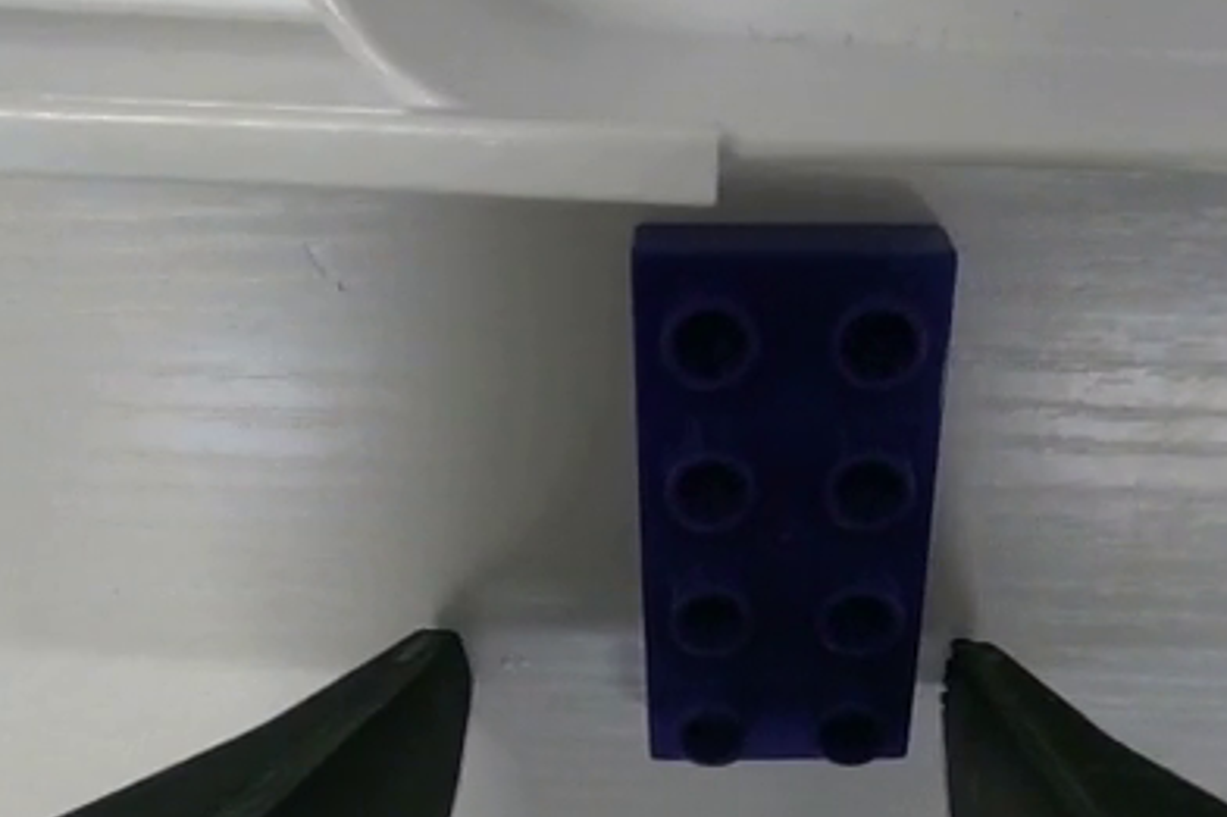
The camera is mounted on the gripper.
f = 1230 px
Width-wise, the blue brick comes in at 3 centimeters.
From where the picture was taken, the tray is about 11 centimeters away.
